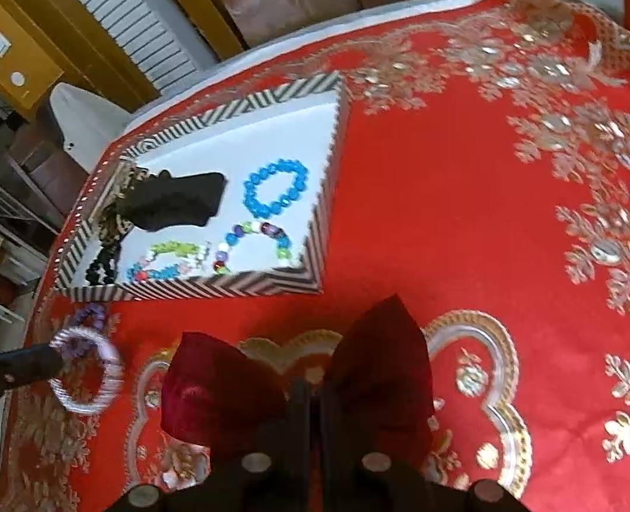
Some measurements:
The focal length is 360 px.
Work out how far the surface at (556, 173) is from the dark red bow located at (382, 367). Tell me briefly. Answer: About 0.205 meters.
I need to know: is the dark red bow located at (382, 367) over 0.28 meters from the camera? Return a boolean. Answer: false
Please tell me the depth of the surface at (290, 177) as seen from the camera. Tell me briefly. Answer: About 0.312 meters.
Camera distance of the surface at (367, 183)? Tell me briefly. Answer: 0.276 meters from the camera.
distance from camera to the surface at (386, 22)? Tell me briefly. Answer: About 0.446 meters.
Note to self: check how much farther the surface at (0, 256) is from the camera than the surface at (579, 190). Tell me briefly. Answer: Something like 1.663 meters.
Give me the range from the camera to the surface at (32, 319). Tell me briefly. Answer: Looks like 0.412 meters.
